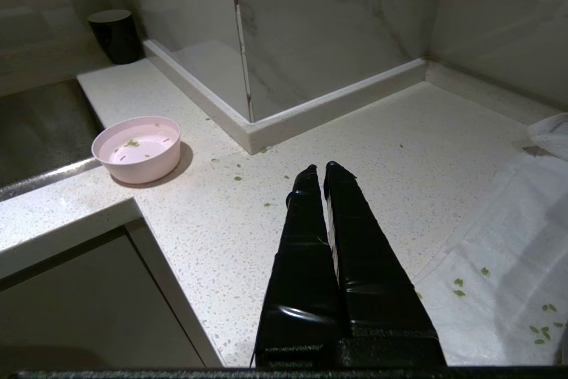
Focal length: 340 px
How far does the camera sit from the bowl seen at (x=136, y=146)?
The z-distance from the camera to the bowl seen at (x=136, y=146) is 51.6 cm.
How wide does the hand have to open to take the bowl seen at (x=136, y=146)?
From the image, the width of the bowl seen at (x=136, y=146) is estimated at 11.9 cm.
